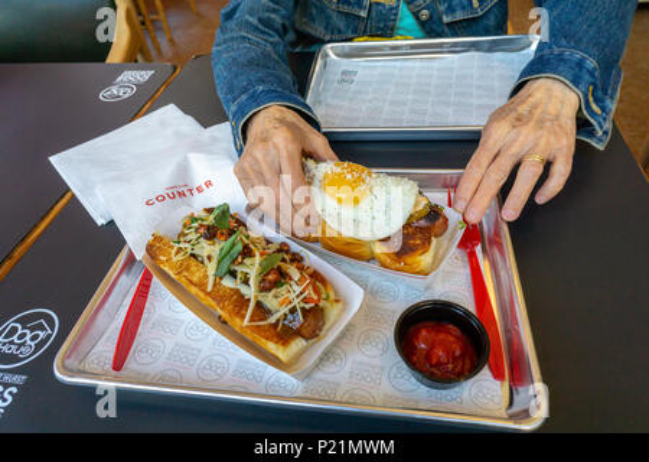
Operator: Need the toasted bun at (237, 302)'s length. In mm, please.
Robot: Estimated 138 millimeters.
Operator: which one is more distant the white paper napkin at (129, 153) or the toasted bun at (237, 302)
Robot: The farther one is the white paper napkin.
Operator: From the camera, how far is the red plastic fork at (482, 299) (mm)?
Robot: It's about 319 millimeters away.
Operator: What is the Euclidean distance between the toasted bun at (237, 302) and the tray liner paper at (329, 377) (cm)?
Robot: Just about 8.4 centimeters.
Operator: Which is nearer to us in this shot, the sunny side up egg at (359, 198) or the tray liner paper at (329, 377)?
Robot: The tray liner paper, I think.
